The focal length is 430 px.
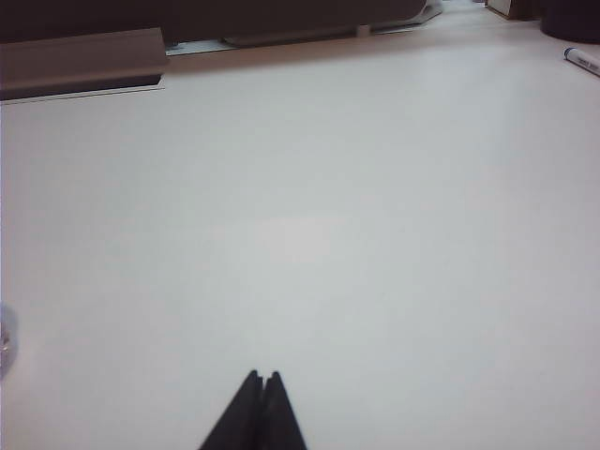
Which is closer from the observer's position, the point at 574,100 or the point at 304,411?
the point at 304,411

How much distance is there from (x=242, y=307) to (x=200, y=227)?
0.315ft

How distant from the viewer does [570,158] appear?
375 millimetres

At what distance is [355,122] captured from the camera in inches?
18.42

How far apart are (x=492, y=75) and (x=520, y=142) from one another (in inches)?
7.05

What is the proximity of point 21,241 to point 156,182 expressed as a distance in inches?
4.63

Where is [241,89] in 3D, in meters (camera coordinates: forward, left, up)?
(0.574, 0.086, 0.180)

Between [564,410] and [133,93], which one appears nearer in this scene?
[564,410]

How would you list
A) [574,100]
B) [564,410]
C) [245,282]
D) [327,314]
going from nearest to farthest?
[564,410], [327,314], [245,282], [574,100]

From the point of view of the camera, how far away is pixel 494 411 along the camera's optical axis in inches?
8.10

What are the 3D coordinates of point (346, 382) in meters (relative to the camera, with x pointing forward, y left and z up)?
(0.224, -0.021, -0.083)

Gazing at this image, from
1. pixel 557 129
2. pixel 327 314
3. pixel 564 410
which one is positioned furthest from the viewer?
pixel 557 129

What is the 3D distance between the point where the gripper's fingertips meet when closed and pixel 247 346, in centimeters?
15.7

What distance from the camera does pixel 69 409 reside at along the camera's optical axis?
0.224 meters

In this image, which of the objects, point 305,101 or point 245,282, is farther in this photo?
point 305,101

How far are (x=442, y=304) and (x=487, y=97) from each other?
1.066 feet

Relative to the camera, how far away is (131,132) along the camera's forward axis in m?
0.493

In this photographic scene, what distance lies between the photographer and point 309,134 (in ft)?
1.490

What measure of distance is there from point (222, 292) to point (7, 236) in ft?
0.670

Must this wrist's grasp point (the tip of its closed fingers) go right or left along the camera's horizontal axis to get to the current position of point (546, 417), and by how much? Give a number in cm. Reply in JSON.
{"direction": "right", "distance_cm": 12.2}

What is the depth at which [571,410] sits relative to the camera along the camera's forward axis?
20.3 cm

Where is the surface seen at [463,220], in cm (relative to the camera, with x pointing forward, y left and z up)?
(32.0, -11.8, 0.2)

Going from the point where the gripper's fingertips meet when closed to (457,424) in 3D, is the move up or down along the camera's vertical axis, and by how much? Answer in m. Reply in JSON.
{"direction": "down", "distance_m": 0.058}

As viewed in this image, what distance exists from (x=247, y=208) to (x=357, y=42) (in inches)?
18.31

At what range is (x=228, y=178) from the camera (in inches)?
15.59

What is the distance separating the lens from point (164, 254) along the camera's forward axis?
0.317 metres

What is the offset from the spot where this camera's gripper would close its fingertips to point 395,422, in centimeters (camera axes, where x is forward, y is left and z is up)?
(10.9, -5.2, -5.8)
